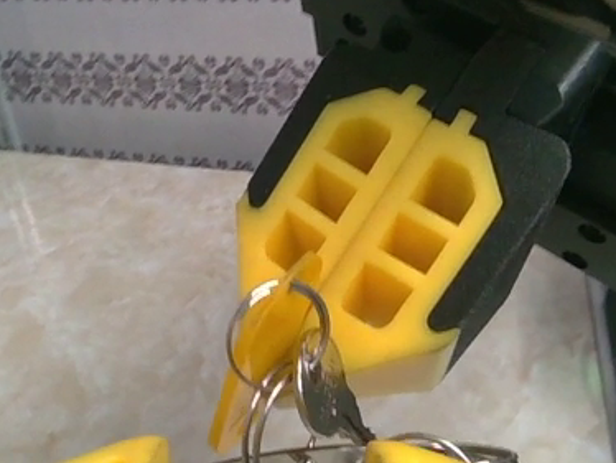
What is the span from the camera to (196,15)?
72.5cm

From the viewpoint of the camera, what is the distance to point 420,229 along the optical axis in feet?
0.40

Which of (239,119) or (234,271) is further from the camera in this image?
(239,119)

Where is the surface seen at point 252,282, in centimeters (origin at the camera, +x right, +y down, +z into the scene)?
(-1.1, 1.0, 12.8)

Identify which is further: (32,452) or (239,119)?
(239,119)

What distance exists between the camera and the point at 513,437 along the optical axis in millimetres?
427

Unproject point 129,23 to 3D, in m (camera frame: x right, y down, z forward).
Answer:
(-0.211, -0.244, 0.750)

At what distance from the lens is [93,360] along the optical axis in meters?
0.49

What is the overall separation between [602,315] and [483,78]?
450mm

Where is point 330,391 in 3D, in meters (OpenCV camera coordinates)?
(0.004, 0.029, 0.117)

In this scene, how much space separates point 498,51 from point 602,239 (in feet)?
0.19

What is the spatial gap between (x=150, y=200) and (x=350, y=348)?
23.65 inches

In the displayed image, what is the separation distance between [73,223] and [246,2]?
11.87 inches

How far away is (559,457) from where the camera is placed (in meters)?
0.41

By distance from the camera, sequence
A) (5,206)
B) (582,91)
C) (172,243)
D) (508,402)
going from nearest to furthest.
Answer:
1. (582,91)
2. (508,402)
3. (172,243)
4. (5,206)

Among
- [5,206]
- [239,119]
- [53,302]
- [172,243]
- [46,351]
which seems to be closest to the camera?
[46,351]

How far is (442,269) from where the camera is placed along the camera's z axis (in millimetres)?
118

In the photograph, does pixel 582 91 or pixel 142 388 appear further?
pixel 142 388

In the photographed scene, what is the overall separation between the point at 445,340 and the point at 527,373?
0.39m

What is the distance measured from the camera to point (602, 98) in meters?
0.14

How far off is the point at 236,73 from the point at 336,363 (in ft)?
2.21

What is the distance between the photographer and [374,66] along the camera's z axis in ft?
0.43

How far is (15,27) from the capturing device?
0.79 meters
